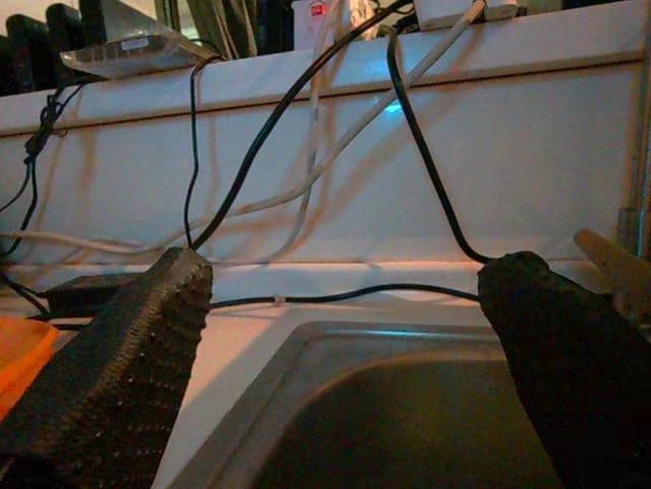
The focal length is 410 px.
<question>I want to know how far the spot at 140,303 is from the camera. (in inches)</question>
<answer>2.7 in.</answer>
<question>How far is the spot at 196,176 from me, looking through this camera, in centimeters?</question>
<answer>Looks like 38.8 cm.</answer>
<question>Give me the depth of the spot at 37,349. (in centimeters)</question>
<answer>It's roughly 19.3 cm from the lens.</answer>
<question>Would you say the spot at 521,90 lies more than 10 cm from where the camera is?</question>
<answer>yes</answer>
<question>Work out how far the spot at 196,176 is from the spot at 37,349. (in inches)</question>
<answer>The distance is about 8.8 in.</answer>
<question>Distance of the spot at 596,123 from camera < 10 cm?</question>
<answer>no</answer>
